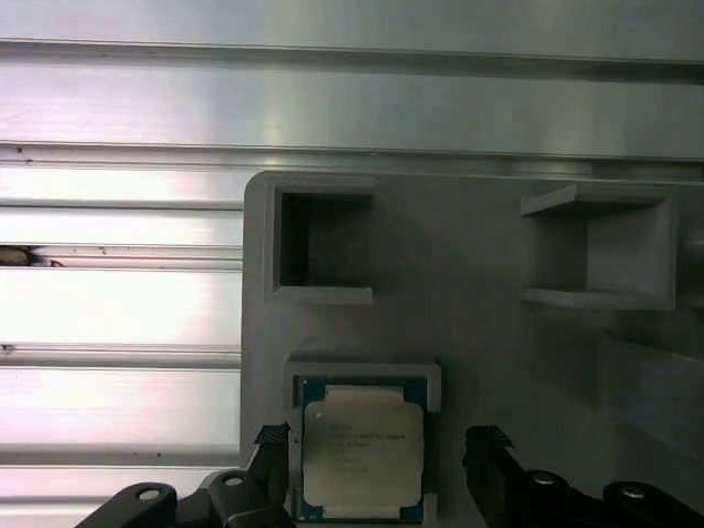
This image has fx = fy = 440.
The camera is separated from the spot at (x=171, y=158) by 17.4 cm.
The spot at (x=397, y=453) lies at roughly 15.5 cm from the camera.
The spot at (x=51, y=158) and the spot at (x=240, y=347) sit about 10.7 cm from each other.
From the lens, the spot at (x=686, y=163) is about 18.0 cm away.
